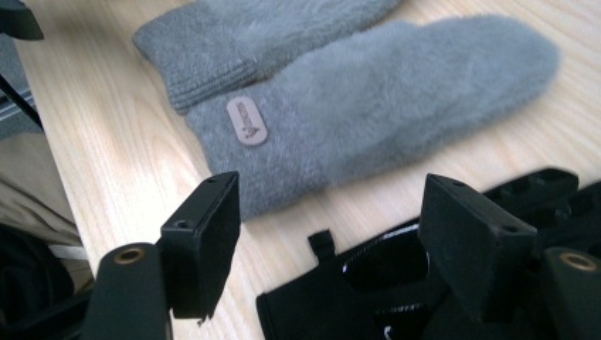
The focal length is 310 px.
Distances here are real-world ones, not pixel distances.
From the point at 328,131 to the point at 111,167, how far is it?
0.151 m

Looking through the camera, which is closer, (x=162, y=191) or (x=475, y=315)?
(x=475, y=315)

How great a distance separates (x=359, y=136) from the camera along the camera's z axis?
0.173 m

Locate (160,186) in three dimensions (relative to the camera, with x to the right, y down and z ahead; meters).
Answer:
(-0.091, 0.011, 0.201)

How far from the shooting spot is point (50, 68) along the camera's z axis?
251 mm

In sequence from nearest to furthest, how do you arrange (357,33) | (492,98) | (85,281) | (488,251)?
(488,251), (492,98), (357,33), (85,281)

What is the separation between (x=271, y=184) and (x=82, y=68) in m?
0.203

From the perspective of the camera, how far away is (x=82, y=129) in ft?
0.737

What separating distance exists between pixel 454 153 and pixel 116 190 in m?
0.219

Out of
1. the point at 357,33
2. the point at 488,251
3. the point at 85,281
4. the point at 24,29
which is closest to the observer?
the point at 488,251

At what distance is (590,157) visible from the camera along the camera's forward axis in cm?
18.4

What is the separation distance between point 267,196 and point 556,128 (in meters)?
0.186

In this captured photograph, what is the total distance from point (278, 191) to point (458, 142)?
0.394ft

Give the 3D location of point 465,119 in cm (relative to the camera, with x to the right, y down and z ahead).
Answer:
(9.9, -3.0, 18.3)

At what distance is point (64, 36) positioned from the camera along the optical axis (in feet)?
0.869

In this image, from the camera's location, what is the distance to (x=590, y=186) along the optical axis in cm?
16.4

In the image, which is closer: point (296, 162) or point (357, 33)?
point (296, 162)

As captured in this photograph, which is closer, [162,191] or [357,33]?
[162,191]

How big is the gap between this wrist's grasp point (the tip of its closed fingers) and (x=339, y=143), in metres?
0.065

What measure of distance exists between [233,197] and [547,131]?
0.206m

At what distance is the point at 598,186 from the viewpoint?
0.537ft

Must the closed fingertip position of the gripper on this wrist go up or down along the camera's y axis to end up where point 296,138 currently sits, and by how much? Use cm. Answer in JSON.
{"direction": "up", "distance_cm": 2.4}

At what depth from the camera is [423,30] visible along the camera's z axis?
19.5 centimetres

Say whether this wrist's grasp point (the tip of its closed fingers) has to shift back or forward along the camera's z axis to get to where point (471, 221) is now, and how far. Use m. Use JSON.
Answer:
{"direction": "back", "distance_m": 0.040}

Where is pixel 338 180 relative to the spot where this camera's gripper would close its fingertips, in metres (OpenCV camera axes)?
(0.013, -0.001, 0.062)

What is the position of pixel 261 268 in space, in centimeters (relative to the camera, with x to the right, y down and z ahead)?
(-2.2, 5.6, 17.6)

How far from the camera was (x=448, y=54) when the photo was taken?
0.186 meters
